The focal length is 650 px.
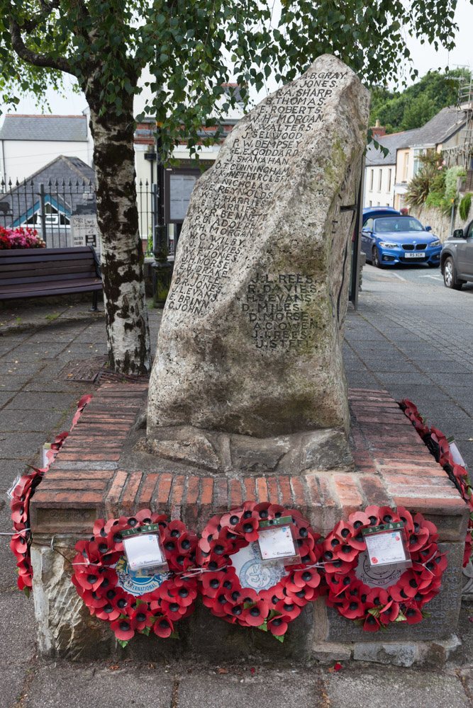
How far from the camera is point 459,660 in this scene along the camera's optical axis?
2.55 metres

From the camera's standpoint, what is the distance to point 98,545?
2465mm

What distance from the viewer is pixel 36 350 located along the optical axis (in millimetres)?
7215

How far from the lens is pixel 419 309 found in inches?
432

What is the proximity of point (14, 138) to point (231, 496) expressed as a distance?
157ft

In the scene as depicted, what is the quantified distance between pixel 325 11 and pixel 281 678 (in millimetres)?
3854

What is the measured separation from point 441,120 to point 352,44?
3839 centimetres

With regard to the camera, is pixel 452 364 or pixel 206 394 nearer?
pixel 206 394

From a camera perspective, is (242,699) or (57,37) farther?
(57,37)

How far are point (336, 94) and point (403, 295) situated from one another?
10347 millimetres

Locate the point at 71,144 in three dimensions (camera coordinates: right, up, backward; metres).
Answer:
(-11.98, 15.24, -47.25)

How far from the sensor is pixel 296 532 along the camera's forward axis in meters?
2.48

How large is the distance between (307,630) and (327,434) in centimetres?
81

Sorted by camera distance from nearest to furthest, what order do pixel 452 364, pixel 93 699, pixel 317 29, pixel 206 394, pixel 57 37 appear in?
pixel 93 699 → pixel 206 394 → pixel 317 29 → pixel 57 37 → pixel 452 364

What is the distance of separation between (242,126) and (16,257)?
6.21 metres

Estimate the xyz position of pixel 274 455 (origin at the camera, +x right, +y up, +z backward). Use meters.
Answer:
(0.17, -0.45, -2.89)

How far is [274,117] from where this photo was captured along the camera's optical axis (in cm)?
308

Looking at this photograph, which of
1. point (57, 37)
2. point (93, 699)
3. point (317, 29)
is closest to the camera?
point (93, 699)

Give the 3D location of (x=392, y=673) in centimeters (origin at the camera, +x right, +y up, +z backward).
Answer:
(60, -124, -252)

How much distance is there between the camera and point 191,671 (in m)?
2.50

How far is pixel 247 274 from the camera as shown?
2.77 m

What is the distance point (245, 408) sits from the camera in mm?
2906
